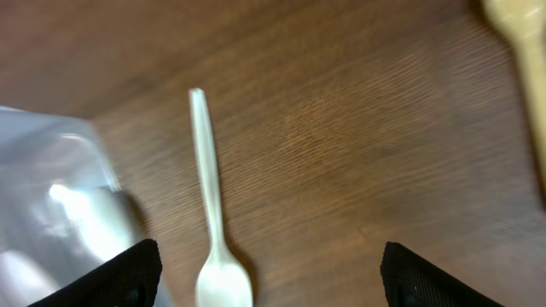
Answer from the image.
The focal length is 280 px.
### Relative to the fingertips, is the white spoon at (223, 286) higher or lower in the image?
lower

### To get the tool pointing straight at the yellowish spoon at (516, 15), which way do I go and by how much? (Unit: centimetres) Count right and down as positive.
12.7, -7.7

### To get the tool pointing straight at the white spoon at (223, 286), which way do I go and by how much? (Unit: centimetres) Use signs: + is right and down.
-3.2, 8.6

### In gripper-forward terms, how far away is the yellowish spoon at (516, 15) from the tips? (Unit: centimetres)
8.8

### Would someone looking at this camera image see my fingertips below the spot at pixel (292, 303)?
no

